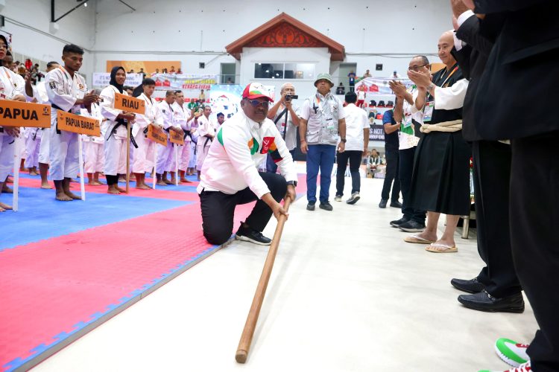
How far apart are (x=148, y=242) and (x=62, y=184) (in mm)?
2244

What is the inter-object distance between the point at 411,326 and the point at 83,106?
4087 millimetres

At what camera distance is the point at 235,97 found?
52.9ft

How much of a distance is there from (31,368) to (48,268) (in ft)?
3.04

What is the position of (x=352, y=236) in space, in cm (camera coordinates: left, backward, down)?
(-62, -324, 43)

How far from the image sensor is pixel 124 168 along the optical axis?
211 inches

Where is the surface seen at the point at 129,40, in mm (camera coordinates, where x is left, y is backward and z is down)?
(7678, -19516, -7449)

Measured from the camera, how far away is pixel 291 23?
15.8m

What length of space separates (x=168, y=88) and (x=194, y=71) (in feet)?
5.50

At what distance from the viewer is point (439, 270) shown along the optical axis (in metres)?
2.31

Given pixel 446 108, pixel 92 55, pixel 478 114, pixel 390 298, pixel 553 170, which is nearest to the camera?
pixel 553 170

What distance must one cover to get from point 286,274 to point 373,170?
33.3ft

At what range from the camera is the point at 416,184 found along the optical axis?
2.83 meters

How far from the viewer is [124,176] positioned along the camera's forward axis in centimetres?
657

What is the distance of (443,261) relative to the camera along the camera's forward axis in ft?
8.28

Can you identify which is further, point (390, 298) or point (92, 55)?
point (92, 55)

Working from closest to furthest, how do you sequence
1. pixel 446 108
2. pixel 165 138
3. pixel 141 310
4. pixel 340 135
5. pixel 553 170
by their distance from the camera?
pixel 553 170 → pixel 141 310 → pixel 446 108 → pixel 340 135 → pixel 165 138

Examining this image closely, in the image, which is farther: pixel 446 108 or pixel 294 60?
pixel 294 60

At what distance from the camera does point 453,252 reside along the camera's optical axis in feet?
9.11

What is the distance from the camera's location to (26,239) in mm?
2441

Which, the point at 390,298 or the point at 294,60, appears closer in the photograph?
the point at 390,298

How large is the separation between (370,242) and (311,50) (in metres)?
14.5

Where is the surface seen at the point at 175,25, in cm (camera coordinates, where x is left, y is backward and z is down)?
(517, -1898, -799)
